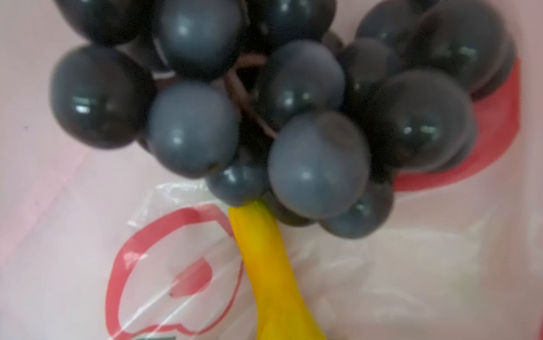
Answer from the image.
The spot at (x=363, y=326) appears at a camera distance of 93 mm.
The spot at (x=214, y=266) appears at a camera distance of 100 mm.
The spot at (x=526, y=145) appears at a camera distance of 94 mm.
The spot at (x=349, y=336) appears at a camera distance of 93 mm.
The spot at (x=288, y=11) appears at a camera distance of 75 mm.
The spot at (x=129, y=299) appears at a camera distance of 102 mm.
